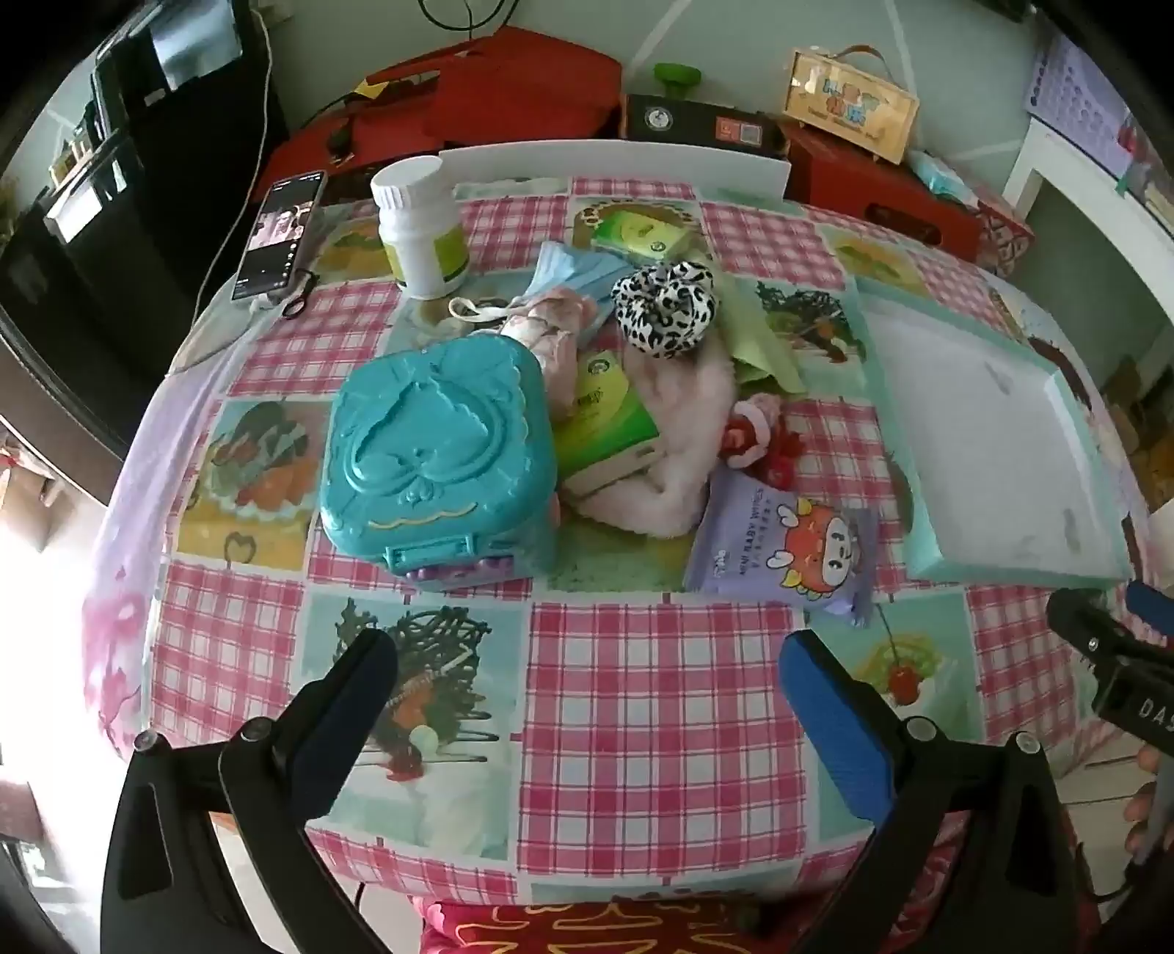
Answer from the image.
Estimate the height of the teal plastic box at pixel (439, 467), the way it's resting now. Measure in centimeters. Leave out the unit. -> 8.5
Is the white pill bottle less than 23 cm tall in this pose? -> yes
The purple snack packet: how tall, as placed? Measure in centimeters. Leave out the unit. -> 2.2
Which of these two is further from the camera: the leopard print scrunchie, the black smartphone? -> black smartphone
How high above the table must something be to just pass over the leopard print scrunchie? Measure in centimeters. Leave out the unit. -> 6.3
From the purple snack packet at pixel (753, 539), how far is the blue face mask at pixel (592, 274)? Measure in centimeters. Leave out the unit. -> 19.3
